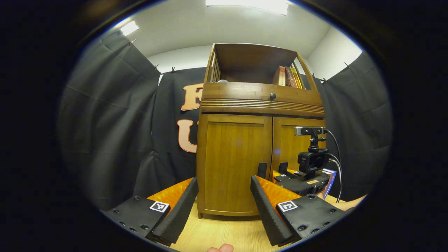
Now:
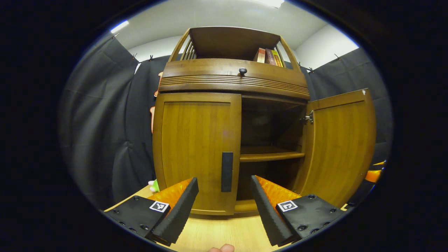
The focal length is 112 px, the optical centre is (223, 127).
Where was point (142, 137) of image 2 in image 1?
[168, 147]
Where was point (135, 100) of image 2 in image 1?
[161, 112]
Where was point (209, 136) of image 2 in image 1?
[247, 151]
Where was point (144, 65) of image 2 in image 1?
[166, 77]
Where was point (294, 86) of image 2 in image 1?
[313, 106]
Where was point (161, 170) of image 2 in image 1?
[203, 179]
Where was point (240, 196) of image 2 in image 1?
hidden
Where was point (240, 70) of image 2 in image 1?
[270, 95]
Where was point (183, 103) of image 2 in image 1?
[225, 123]
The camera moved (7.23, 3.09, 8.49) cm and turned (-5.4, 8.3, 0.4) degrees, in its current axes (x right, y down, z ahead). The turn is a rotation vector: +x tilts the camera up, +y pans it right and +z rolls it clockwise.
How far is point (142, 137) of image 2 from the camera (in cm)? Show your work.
In image 1: (168, 147)
Lens distortion: too large to triangulate
Depth by eye ≈ 83.8 cm
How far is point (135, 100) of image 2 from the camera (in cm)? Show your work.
In image 1: (161, 112)
Lens distortion: too large to triangulate
Depth by eye ≈ 78.5 cm
